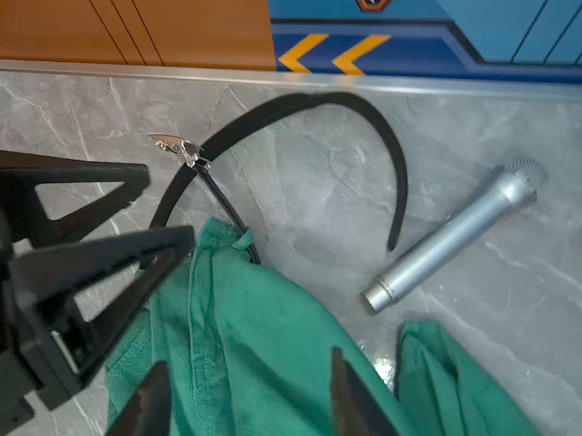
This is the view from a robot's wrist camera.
What's the approach distance from the fingertips to the silver cylindrical microphone @ 515,183 in m? Just the number.
=> 0.277
Should the hand be moved left or right to match up with the silver cylindrical microphone @ 515,183?
=> right
